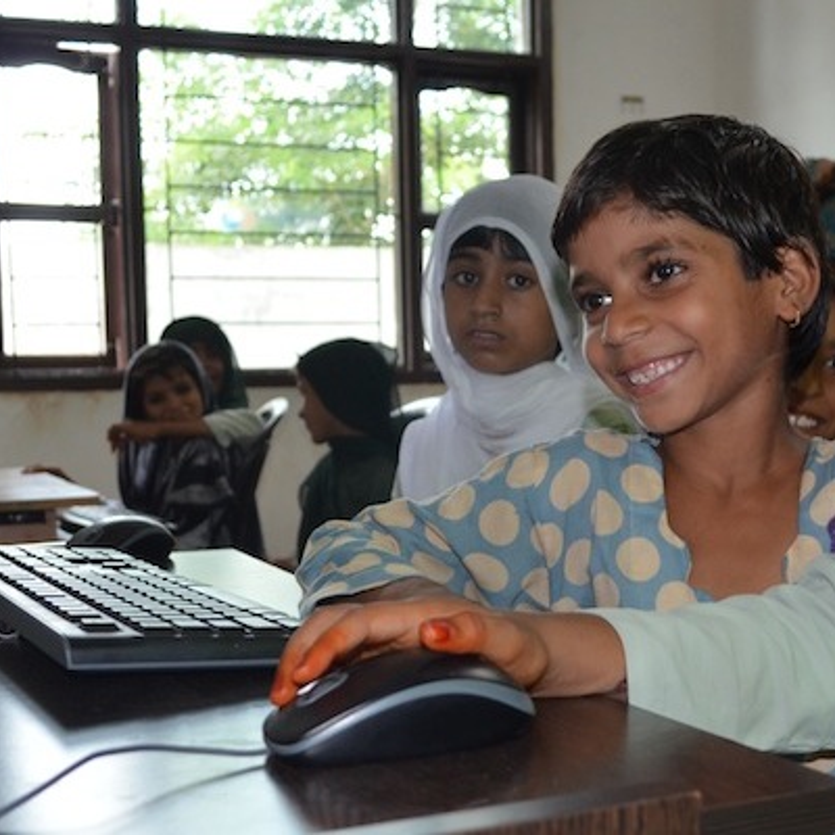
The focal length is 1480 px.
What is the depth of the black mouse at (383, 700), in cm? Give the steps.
Opposite edges: (262, 731), (532, 699)
Real size ≈ 12.3 cm
Size in the image = sqrt((532 - 262)^2 + (731 - 699)^2) = 272 px
Depth = focal length * real size / size in the image = 1480 * 12.3 / 272 = 66.9 cm
